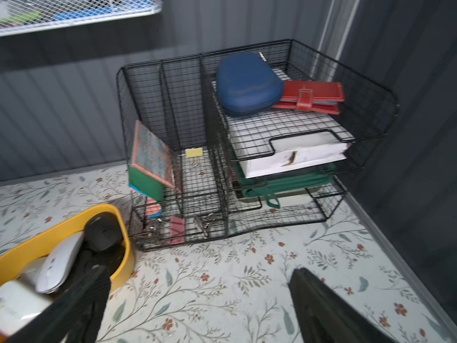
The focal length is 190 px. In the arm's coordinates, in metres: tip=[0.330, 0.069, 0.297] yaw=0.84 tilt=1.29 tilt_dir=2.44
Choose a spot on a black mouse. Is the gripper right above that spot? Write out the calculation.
Black mouse: pixel (102, 227)
Going straight down, the gripper lands: below the image
Gap right in the image ≈ -0.237 m
Gap up in the image ≈ 0.180 m
Image right, in the arm's axes = (cos(yaw), sin(yaw)) = (cos(0.84), sin(0.84)) = (0.667, 0.745)
Image up, in the arm's axes = (-sin(yaw), cos(yaw)) = (-0.745, 0.667)
Move = gap right * image right + gap up * image up = -0.237 * (0.667, 0.745) + 0.180 * (-0.745, 0.667) = (-0.292, -0.057) m
Goal = tip + move = (0.330, 0.069) + (-0.292, -0.057) = (0.038, 0.012) m
Length of the move = sqrt((-0.292)^2 + (-0.057)^2) = 0.298 m
Lined up (within 0.02 m)? 0.298 >= 0.02, so no
